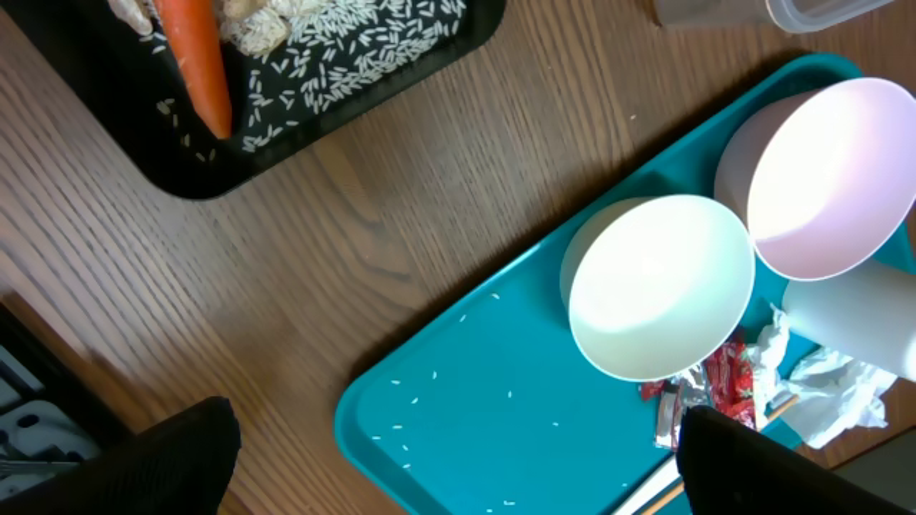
Q1. If the gripper moved right, as seen from its wrist camera, would that carry it toward the carrot near (205, 55)? Format: JSON
A1. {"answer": "no"}

Q2. If I poke the carrot near (205, 55) on its left side, will it slide toward the centre of the photo? Format: JSON
A2. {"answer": "yes"}

